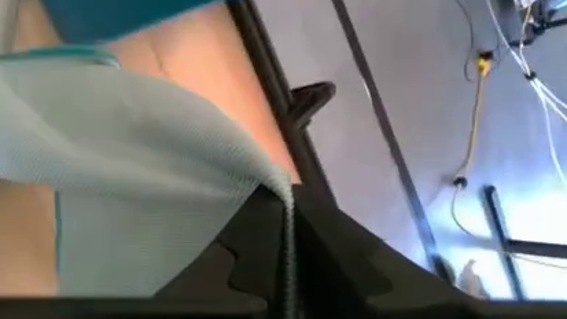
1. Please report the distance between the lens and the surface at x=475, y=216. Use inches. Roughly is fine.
around 104 in
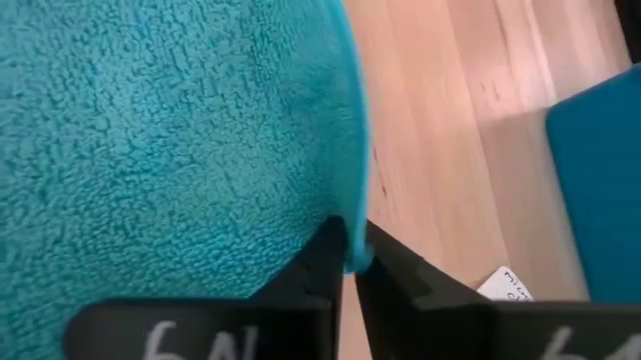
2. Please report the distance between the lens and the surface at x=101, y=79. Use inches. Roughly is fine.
around 4 in
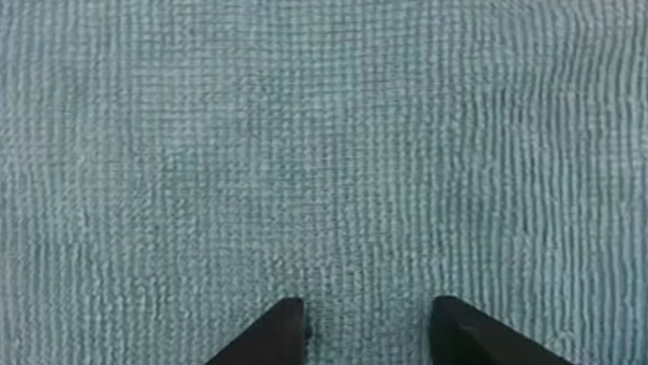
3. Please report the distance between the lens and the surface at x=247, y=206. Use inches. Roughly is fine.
around 4 in
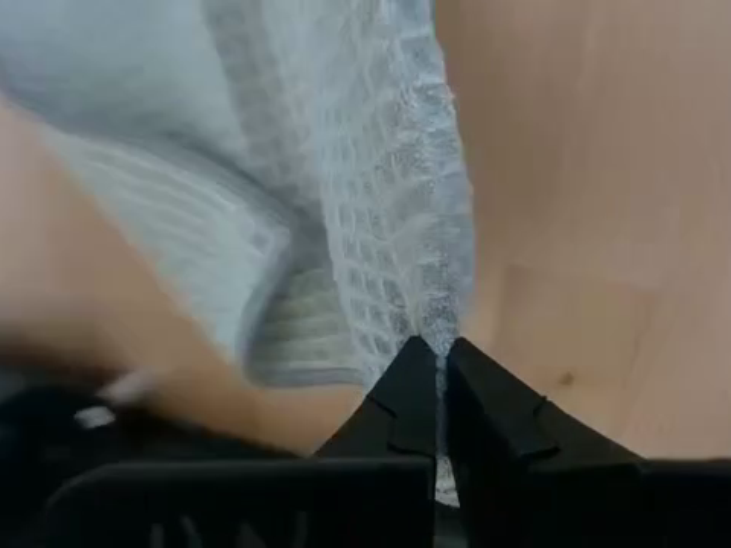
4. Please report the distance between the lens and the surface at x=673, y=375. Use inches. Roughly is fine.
around 6 in
